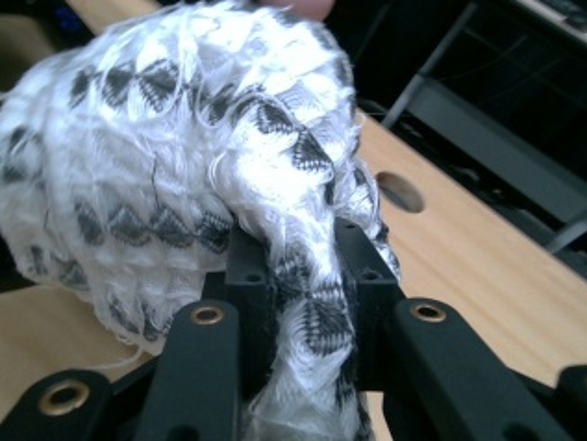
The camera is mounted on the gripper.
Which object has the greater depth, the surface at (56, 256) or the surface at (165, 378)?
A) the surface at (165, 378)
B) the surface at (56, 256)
B
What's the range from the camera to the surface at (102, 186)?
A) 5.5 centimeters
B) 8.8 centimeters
B
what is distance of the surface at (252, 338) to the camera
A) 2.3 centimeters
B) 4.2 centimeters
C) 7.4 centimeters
C
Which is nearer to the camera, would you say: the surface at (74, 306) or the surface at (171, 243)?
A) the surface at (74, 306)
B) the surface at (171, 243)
B
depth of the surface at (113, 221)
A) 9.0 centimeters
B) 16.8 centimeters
A
